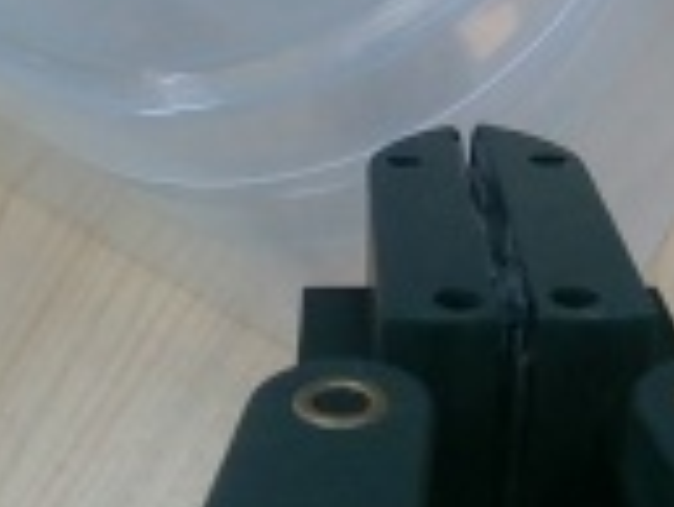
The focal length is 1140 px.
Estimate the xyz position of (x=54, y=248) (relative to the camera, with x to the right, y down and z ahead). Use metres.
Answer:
(-0.058, -0.001, 0.237)

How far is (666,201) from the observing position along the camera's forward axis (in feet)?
0.664

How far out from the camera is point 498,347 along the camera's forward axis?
8.7 cm

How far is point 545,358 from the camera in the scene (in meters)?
0.086

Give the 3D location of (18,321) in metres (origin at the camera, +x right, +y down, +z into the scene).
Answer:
(-0.064, 0.014, 0.232)

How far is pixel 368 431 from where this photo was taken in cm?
7.6

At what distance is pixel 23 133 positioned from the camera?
25.2 centimetres

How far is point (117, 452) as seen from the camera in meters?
0.214

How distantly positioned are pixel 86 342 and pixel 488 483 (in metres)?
0.149

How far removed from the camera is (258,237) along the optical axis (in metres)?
0.224

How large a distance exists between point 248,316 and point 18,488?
5.4 cm

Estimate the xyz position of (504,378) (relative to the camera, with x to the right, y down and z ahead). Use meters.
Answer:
(0.013, 0.010, 0.089)

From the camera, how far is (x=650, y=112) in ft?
0.690

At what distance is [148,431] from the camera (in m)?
0.214
